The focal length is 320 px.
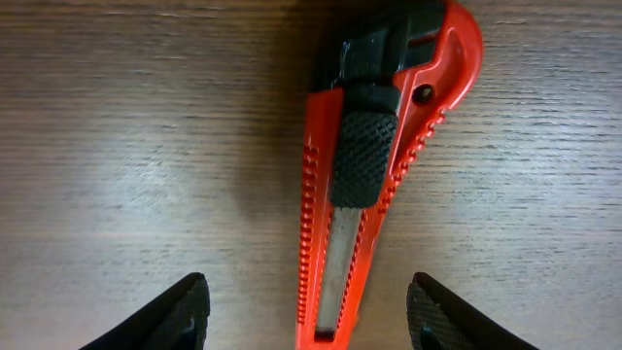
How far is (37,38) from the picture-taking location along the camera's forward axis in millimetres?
74

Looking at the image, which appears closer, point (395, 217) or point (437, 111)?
point (437, 111)

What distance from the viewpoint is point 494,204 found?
10.3 centimetres

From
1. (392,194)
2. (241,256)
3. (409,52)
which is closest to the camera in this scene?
(409,52)

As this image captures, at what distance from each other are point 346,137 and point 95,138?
0.07 m

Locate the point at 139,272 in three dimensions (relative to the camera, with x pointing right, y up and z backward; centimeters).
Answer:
(-6.8, -3.9, -12.5)

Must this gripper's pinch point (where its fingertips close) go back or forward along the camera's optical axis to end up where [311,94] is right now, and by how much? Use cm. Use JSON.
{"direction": "back", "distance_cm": 2.2}

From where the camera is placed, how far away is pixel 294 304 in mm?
136

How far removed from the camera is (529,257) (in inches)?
4.65

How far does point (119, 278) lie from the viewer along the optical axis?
127 millimetres

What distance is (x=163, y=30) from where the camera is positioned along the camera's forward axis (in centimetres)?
7.3

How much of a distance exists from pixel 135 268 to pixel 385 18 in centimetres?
12.4

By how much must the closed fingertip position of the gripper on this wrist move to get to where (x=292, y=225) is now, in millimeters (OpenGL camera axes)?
(-6, 17, -14)

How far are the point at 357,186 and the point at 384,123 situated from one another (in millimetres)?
18

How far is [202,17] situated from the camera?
0.07 m

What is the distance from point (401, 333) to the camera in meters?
0.15

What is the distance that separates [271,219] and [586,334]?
165 mm

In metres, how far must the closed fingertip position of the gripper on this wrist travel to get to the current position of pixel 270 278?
0.04

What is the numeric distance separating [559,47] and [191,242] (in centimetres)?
12.3

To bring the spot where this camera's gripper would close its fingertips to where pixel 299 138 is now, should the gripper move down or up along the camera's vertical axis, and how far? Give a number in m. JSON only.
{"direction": "up", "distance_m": 0.044}

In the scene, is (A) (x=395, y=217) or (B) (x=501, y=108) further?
(A) (x=395, y=217)

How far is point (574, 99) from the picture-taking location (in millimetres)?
83

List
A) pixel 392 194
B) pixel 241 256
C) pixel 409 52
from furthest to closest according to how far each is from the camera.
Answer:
1. pixel 241 256
2. pixel 392 194
3. pixel 409 52

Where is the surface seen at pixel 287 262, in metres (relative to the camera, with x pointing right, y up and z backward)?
(-0.009, -0.033, -0.120)

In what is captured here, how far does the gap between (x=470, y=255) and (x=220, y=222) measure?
93 mm

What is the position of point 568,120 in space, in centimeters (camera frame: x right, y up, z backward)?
(7.1, 1.5, -8.6)

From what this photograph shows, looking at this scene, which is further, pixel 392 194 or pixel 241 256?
pixel 241 256
